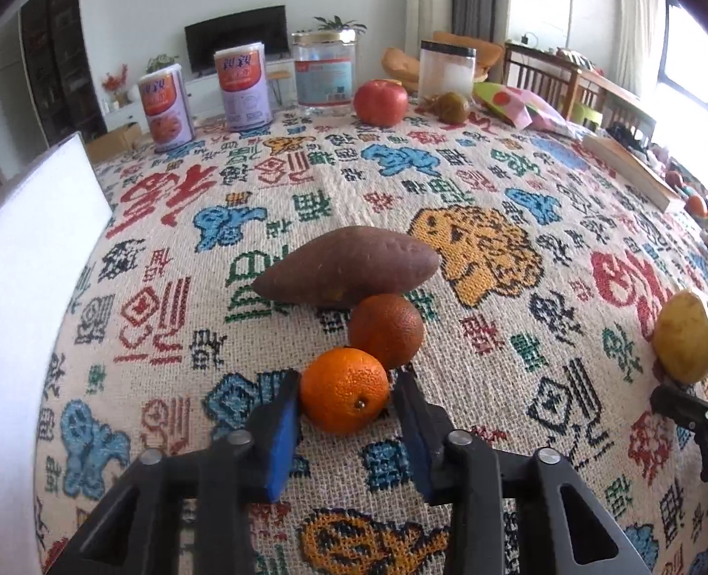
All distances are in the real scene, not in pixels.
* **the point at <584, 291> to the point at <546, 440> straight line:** 11.2 cm.
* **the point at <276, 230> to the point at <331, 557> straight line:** 18.9 cm.
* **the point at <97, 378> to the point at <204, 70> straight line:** 289.6 cm.
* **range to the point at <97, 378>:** 12.1 cm.
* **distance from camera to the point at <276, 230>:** 20.0 cm.
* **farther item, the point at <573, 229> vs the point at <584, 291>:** The point at <573, 229>.
